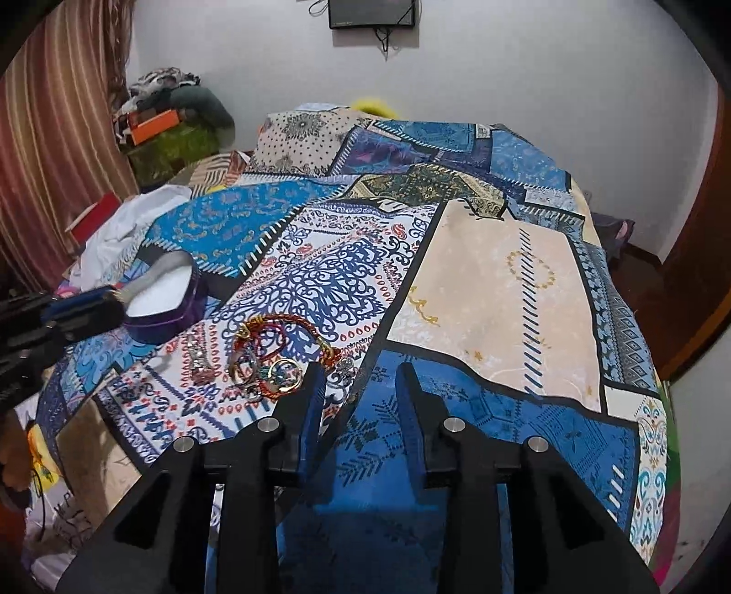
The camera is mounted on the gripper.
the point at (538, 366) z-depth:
15.6 cm
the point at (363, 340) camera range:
16.4 cm
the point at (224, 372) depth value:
15.5 cm
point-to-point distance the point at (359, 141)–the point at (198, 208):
39.4 cm
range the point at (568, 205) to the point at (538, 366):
46.0 cm
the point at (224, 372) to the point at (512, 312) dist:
21.0 cm
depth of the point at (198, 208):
34.0 cm
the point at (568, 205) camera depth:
41.7 cm
